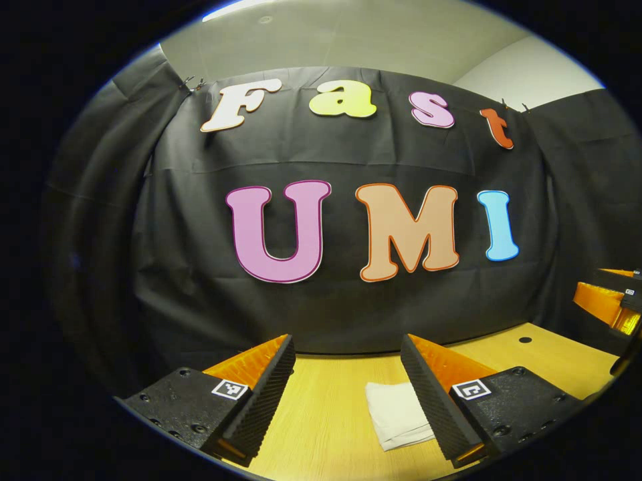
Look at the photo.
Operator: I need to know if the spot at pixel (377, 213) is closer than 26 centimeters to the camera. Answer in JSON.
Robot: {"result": false}
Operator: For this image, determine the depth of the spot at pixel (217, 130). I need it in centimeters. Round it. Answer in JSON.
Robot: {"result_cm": 61}
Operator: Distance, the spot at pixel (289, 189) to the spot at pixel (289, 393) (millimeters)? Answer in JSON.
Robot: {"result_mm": 640}
